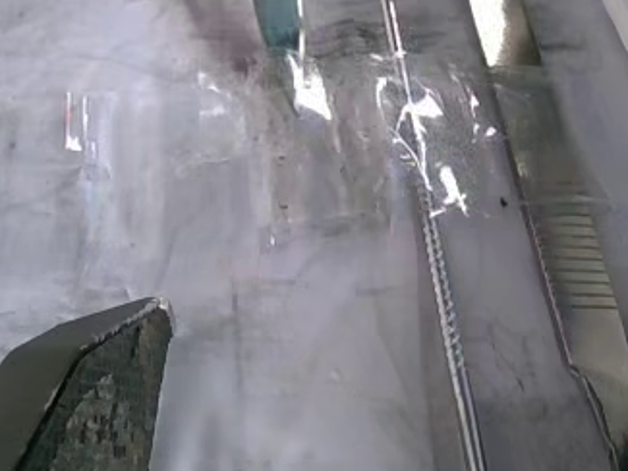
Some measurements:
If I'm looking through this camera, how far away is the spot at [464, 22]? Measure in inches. It's 5.9 in away.
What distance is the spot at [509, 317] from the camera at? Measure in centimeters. Roughly 10.8 cm from the viewpoint.
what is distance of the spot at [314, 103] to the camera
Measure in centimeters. About 13.6 cm.
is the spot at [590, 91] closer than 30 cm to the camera yes
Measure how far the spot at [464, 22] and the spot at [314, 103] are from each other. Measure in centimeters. Close to 3.7 cm.
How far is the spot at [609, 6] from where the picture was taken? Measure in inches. 6.1 in, roughly.
